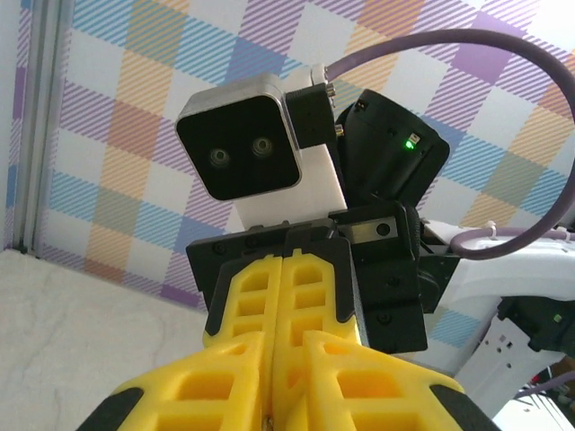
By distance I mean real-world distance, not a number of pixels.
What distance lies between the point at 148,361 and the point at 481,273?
0.518 meters

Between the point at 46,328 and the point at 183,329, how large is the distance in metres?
0.223

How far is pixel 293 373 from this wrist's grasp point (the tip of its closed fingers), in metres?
0.008

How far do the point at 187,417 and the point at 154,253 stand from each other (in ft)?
2.438

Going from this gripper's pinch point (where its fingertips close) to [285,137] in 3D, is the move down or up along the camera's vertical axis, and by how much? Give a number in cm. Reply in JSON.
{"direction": "up", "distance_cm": 6.5}

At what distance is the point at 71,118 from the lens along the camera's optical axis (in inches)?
25.44

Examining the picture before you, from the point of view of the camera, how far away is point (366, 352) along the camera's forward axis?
0.076 m

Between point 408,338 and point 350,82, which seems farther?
point 350,82

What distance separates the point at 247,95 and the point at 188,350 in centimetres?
59.8

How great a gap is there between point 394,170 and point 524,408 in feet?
2.971

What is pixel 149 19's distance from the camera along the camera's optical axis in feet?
1.897

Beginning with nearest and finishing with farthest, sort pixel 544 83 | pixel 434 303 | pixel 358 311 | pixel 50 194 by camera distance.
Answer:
pixel 358 311 < pixel 434 303 < pixel 544 83 < pixel 50 194

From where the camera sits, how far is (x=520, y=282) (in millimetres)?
311

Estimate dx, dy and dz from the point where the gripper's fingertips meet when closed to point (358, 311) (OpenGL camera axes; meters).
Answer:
(0.025, 0.003, -0.027)

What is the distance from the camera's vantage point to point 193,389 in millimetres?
73

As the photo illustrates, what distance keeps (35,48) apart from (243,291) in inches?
26.10

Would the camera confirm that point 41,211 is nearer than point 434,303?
No

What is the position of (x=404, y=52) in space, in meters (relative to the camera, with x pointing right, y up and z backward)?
(0.204, 0.274, -0.585)

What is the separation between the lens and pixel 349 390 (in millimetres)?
73

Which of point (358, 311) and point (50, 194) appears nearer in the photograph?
point (358, 311)

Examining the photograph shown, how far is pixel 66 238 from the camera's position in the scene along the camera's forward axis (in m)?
0.744

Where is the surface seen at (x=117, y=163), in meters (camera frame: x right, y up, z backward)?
(-0.319, 0.102, -0.679)

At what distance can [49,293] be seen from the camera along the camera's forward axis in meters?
0.623

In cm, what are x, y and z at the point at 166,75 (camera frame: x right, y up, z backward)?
(-20.2, 24.6, -61.3)

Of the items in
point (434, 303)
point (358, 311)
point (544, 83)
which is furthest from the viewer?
point (544, 83)

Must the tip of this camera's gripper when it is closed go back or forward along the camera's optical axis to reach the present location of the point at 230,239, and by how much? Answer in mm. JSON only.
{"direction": "forward", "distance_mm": 66}

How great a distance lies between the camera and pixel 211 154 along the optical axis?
0.138 m
